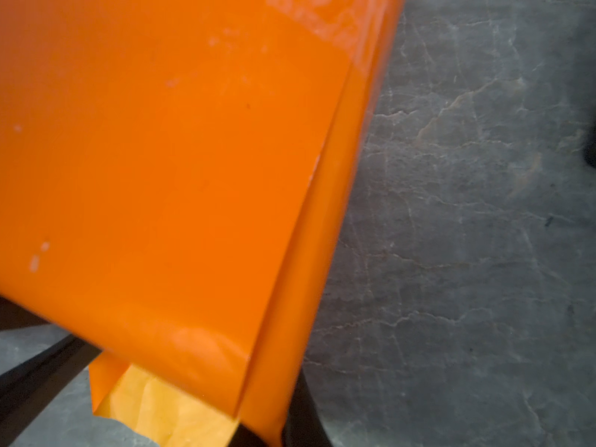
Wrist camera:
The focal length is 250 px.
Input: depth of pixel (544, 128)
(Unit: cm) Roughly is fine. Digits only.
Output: 13
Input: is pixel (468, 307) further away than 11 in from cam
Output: nope
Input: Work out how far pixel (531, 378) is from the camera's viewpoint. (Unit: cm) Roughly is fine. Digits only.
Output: 12
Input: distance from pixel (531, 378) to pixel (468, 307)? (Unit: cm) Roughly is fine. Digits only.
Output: 3
